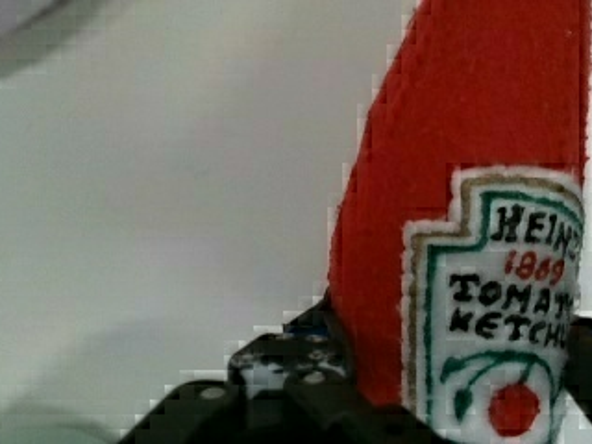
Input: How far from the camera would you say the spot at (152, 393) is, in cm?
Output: It's 21.3 cm away.
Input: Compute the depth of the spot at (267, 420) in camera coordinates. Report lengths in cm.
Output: Roughly 10.5 cm.
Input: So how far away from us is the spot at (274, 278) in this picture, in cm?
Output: Its depth is about 21.0 cm.
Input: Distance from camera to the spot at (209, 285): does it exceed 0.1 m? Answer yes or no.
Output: Yes.
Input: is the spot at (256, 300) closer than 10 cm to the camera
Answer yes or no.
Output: No.
